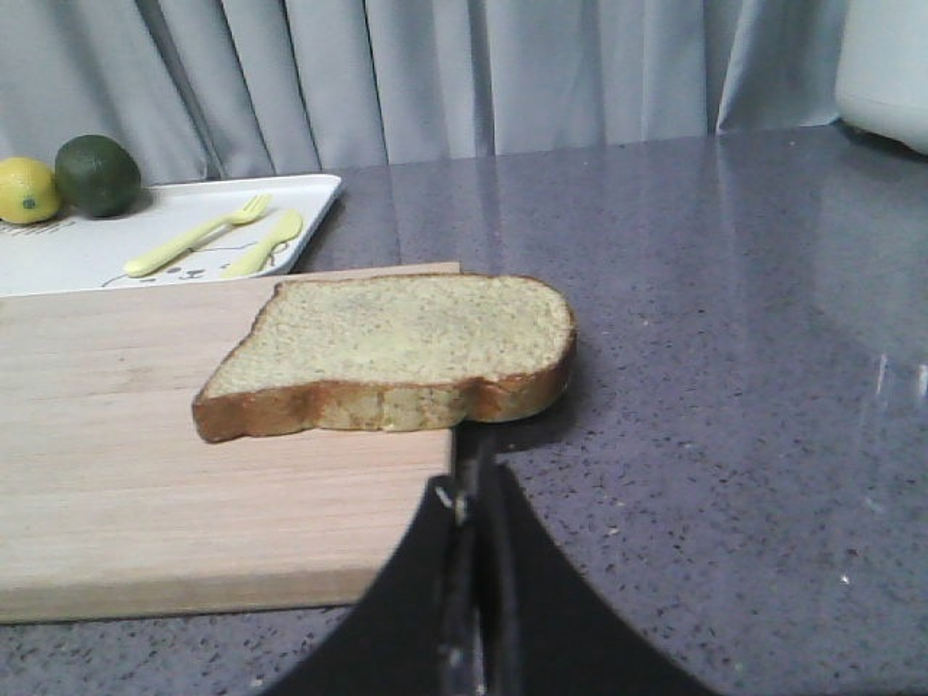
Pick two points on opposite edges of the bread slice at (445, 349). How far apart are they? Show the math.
Physical size ≈ 14.1 cm
Opposite edges: (220, 363), (575, 342)
Size in the image = sqrt((575 - 220)^2 + (363 - 342)^2) = 356 px
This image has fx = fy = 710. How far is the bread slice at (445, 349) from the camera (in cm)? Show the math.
Distance = focal length * physical size / size in the image = 710 * 14.1 / 356 = 28.1 cm
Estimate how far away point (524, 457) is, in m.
0.268
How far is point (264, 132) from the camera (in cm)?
74.3
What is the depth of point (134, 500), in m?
0.240
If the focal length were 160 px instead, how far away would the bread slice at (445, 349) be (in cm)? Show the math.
Distance = focal length * physical size / size in the image = 160 * 14.1 / 356 = 6.3 cm
